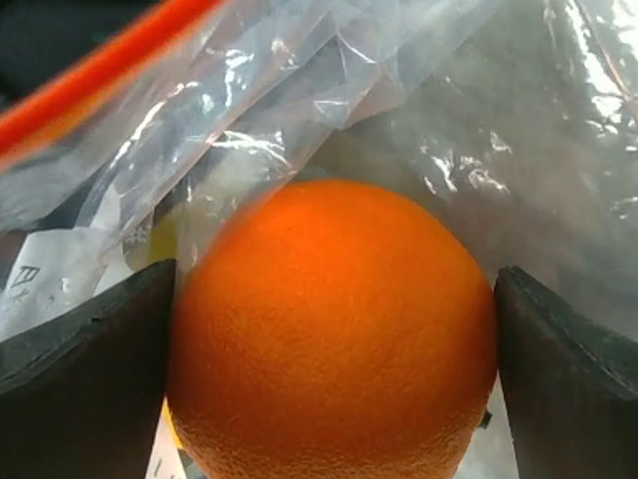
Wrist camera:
Looking at the surface at <135, 300> and the surface at <70, 156>, what sits nearer the lens is the surface at <135, 300>.
The distance from the camera to the surface at <496, 325> comes out to 13.8 cm.
The camera sees the surface at <319, 57> at a depth of 17.7 cm.
Seen from the camera, the surface at <580, 196> lies at a depth of 14.4 cm.
Seen from the camera, the surface at <372, 78> lies at a depth of 18.0 cm.
Along the camera's viewing axis, the surface at <415, 24> is 16.5 cm out.
Between the surface at <580, 196> and the surface at <70, 156>, the distance is 11.8 cm.
